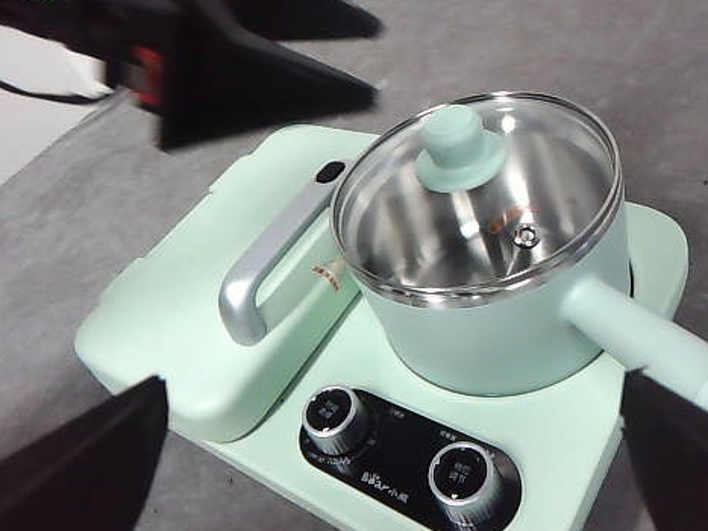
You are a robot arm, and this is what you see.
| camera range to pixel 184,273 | 483 millimeters |
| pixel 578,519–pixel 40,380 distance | 462 millimeters |
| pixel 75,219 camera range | 762 millimeters |
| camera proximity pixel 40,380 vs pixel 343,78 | Pixel 343,78 |
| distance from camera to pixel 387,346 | 421 millimeters |
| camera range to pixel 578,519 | 323 millimeters |
